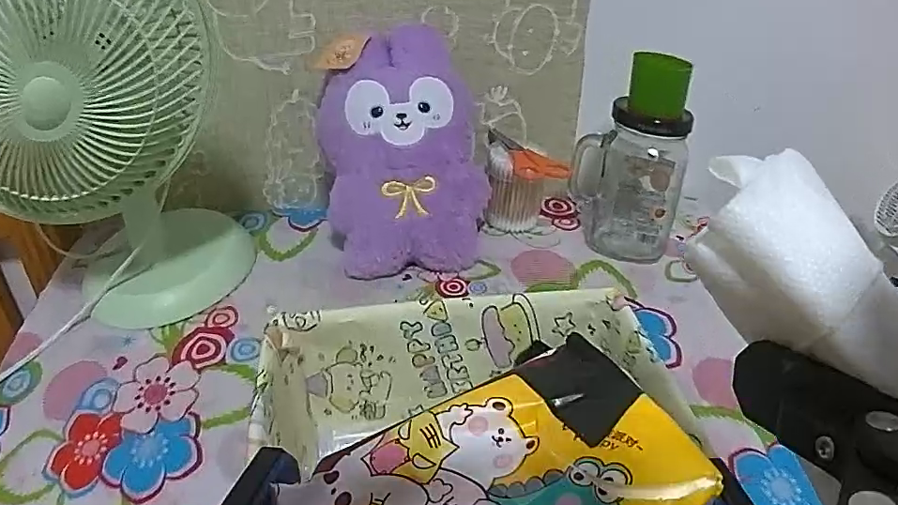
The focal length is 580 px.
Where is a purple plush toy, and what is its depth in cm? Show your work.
Pixel: (411, 194)
Edge pixels: (327, 163), (471, 142)
Span in the image = √((471 - 327)² + (163 - 142)²) = 146 px
True span ≈ 12.4 cm
Depth = focal length · true span / span in the image = 580 · 12.4 / 146 = 49.3 cm
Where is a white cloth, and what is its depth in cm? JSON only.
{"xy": [786, 267], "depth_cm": 9.3}
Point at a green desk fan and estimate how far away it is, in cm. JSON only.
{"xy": [67, 51], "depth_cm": 24.8}
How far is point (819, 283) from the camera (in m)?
0.09
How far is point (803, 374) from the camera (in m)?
0.10
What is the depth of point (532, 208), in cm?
55.5
